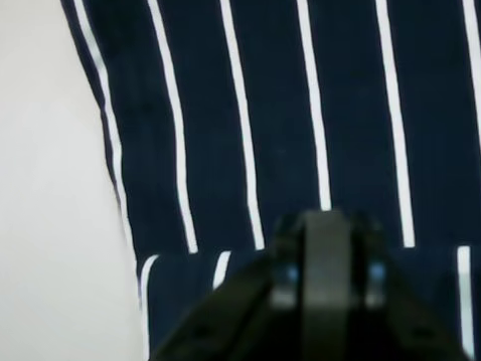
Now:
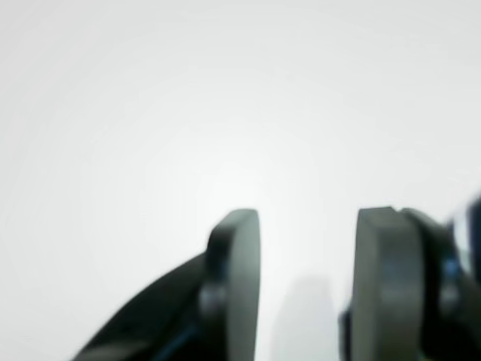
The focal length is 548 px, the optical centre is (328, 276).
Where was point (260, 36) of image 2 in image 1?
out of view
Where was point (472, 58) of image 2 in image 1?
out of view
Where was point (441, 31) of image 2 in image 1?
out of view
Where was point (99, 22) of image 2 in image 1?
out of view
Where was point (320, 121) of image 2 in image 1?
out of view
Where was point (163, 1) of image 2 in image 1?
out of view
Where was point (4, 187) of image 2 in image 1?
out of view
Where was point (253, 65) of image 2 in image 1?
out of view
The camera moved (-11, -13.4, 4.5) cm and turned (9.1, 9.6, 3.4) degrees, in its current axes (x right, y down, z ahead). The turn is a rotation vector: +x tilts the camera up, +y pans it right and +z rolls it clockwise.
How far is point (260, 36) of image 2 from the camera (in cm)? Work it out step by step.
Match in image 1: out of view, so can't triangulate
Depth by eye ≈ 17.6 cm
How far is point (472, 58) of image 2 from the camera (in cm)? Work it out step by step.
Match in image 1: out of view, so can't triangulate
Depth by eye ≈ 17.3 cm
